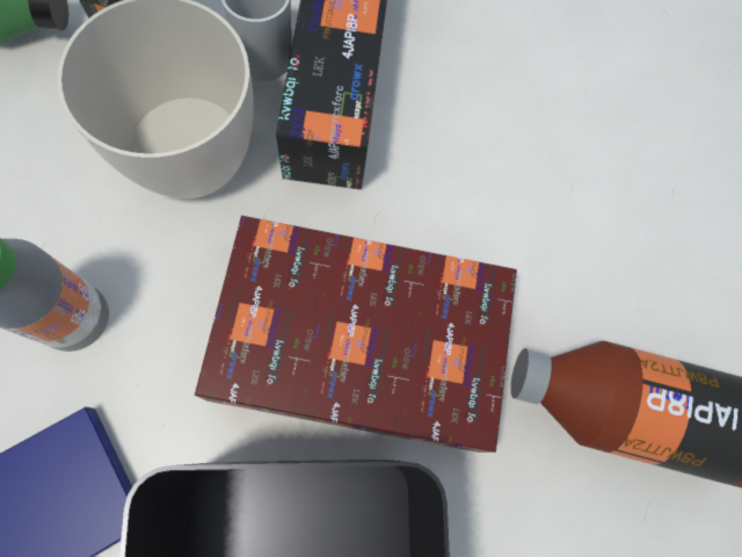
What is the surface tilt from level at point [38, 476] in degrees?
0 degrees.

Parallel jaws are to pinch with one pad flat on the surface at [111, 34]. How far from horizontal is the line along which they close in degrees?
2 degrees.

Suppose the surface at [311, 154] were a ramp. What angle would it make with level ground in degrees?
90 degrees.

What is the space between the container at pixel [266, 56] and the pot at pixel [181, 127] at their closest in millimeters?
17 mm.

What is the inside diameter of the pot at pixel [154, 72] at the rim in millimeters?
96 mm.

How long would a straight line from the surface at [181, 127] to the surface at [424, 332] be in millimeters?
215 mm.

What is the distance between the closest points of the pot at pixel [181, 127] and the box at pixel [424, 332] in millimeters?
28 mm.

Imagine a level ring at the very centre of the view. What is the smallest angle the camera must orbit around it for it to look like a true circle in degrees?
17 degrees.

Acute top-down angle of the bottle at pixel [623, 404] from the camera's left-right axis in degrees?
14 degrees.

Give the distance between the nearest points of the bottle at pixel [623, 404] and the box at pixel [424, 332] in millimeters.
9 mm.

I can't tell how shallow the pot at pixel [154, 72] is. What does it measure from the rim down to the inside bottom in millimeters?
80 mm.

